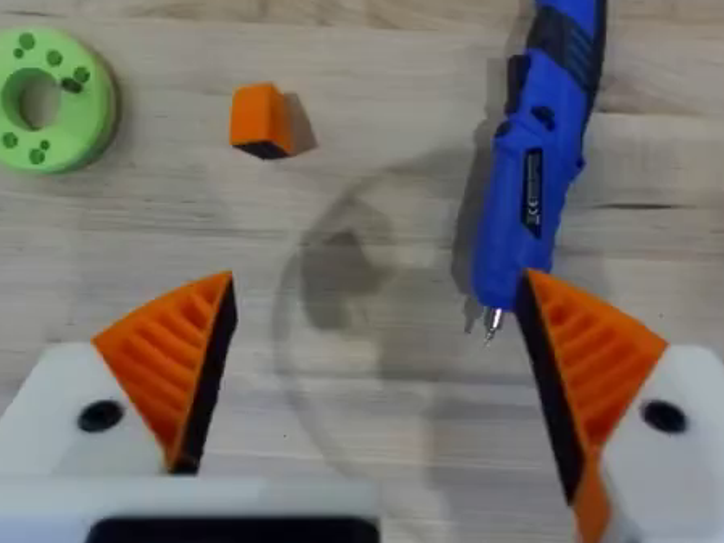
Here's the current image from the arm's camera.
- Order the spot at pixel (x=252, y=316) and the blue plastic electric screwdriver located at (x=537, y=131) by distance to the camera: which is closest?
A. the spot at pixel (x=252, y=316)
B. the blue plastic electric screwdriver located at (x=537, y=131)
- B
